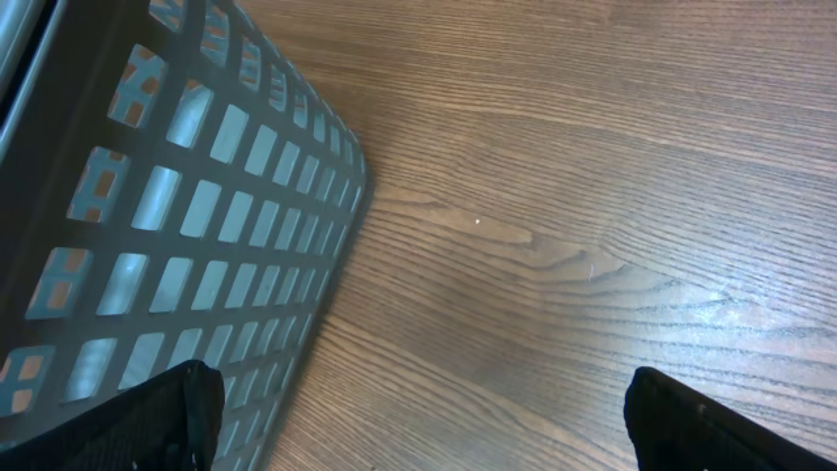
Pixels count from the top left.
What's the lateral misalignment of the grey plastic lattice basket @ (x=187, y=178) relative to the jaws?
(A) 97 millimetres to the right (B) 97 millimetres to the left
(B) 97 millimetres to the left
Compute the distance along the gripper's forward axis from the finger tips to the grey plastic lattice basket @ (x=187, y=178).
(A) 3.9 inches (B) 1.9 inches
(A) 3.9 inches
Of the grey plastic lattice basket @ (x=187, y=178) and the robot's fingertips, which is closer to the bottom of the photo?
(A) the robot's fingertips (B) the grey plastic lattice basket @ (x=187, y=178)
(A) the robot's fingertips
